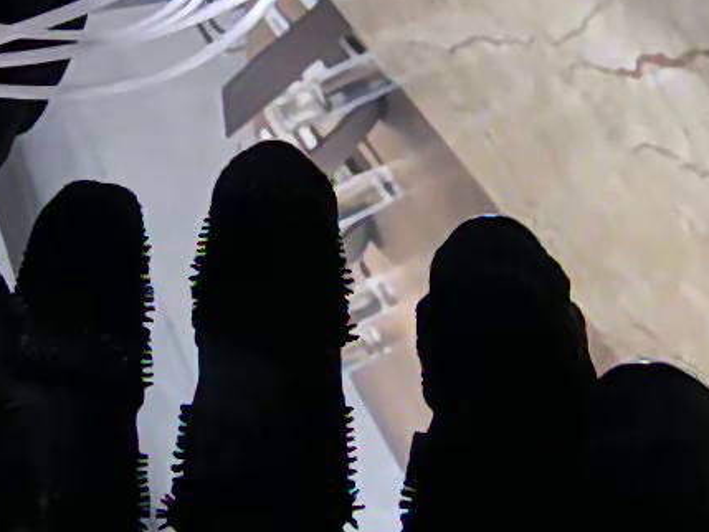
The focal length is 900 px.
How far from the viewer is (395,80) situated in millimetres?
638

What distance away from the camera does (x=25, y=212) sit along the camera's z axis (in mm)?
664

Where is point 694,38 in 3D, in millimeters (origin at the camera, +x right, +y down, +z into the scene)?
(104, -71, 292)

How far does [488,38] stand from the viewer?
44.4 cm

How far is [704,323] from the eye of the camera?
38.8cm

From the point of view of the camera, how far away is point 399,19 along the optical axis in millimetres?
556

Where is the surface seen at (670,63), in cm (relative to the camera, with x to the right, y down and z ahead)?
(10.3, -6.8, 31.1)

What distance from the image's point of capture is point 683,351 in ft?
1.394

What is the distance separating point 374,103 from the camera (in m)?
0.675

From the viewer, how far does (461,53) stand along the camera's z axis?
489 mm

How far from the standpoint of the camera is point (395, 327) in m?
0.571
